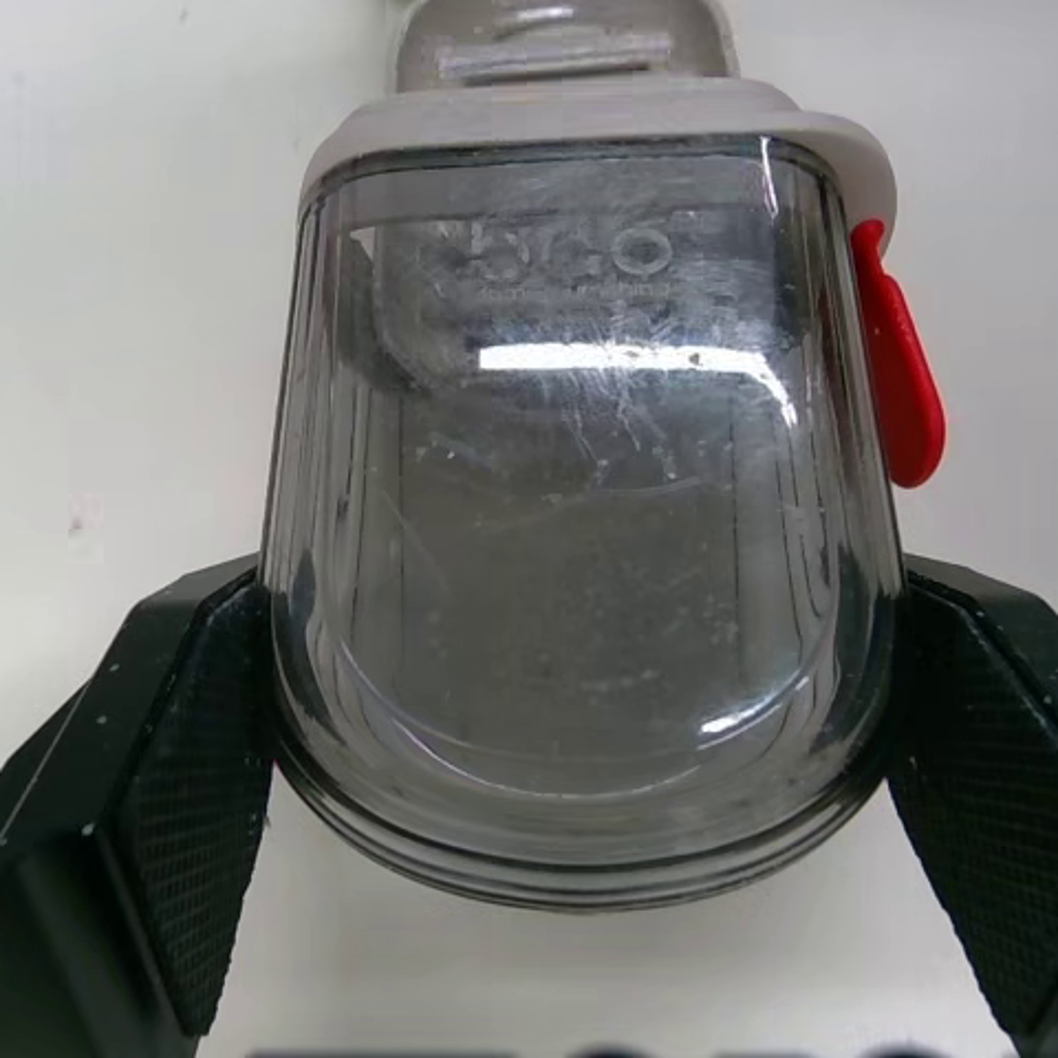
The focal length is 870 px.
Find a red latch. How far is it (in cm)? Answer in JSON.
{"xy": [904, 391], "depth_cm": 9.4}
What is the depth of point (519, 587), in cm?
8.0
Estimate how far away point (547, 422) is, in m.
0.084
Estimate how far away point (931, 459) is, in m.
0.093
